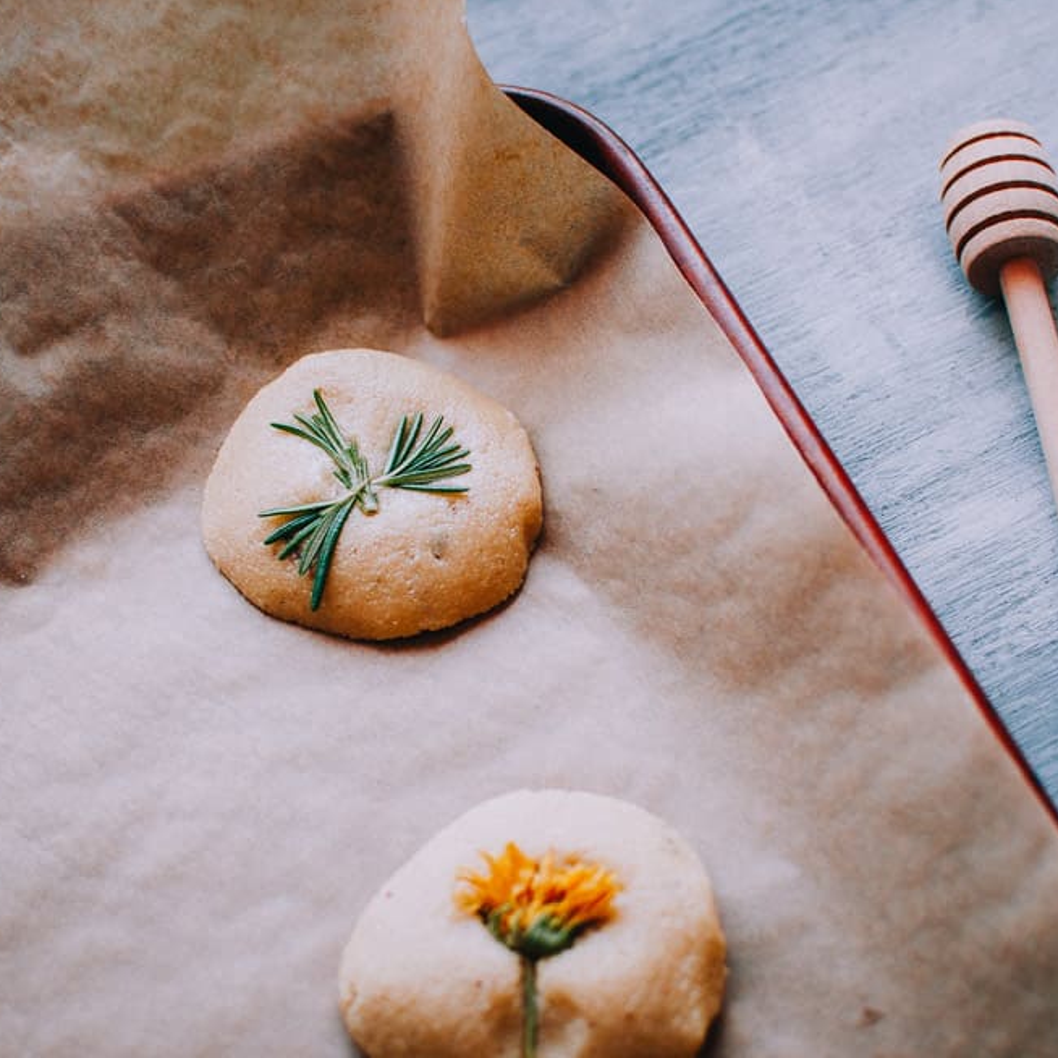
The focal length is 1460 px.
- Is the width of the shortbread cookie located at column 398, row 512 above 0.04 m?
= Yes
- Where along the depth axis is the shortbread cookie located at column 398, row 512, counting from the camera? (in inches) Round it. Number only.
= 12
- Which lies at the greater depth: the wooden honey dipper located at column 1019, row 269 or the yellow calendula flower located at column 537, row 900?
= wooden honey dipper
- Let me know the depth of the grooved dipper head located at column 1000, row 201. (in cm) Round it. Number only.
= 30
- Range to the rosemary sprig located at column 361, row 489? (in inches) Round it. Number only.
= 12
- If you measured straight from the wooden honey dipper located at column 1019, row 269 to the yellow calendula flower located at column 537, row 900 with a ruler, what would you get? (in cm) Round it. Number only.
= 17
